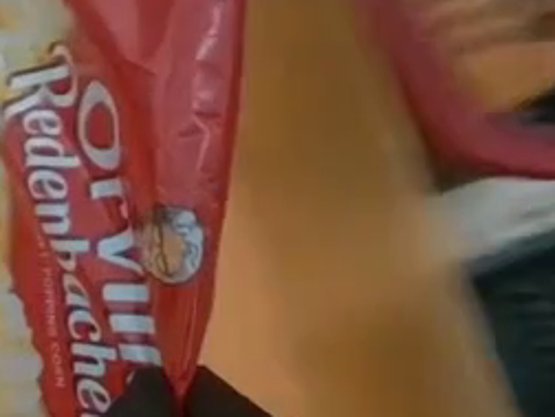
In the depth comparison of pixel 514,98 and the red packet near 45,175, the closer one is the red packet near 45,175.
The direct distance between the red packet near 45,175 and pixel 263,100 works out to 11.6 centimetres.
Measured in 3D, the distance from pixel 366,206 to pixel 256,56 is 5.7 centimetres.
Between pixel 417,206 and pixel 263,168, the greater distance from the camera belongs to pixel 263,168.
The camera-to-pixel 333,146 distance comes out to 19.9 centimetres.
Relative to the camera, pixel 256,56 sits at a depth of 21.7 centimetres.
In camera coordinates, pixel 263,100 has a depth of 21.9 centimetres.
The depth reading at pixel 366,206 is 19.4 centimetres.
